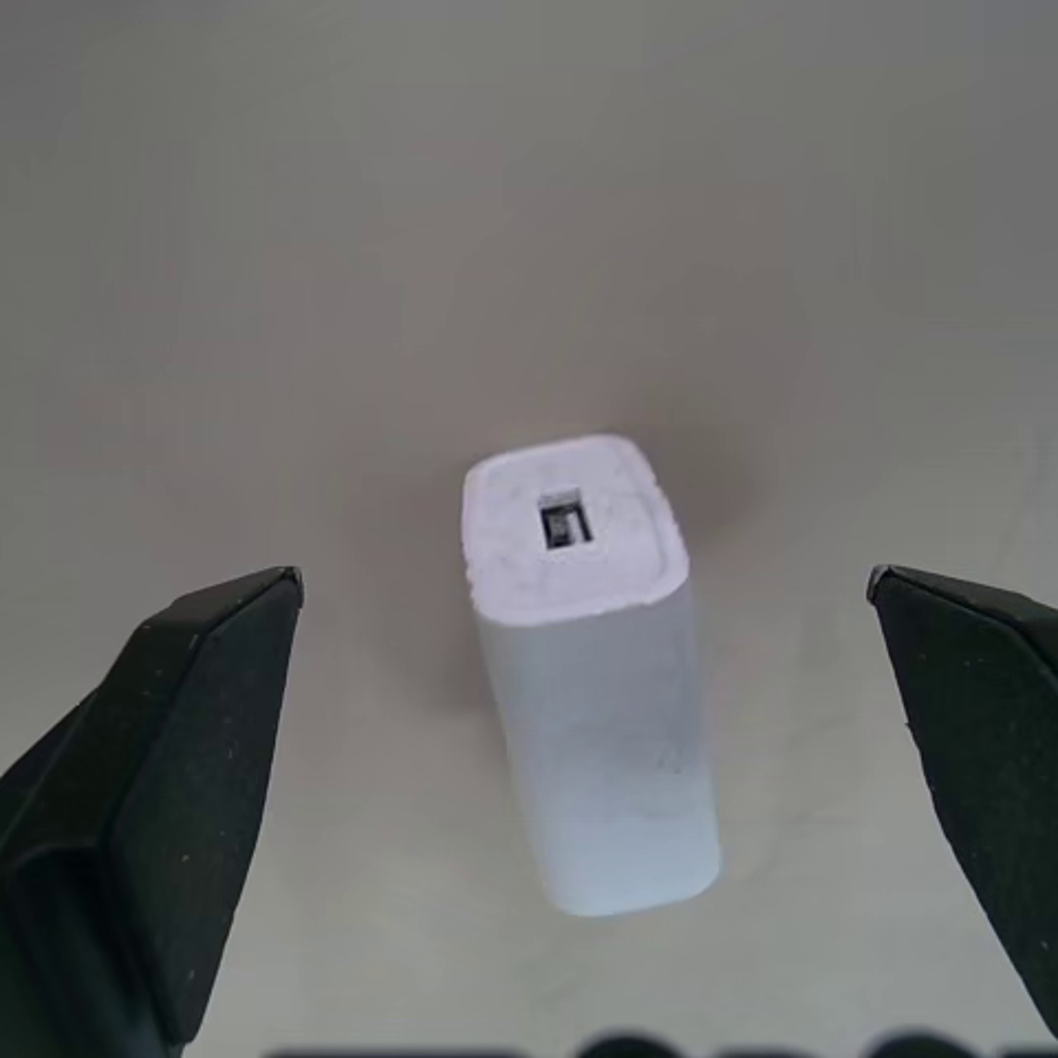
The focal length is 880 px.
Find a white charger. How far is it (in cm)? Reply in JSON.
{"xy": [589, 673], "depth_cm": 9.5}
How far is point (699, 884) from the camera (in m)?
0.113
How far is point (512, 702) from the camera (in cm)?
9.8
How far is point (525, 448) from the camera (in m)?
0.117
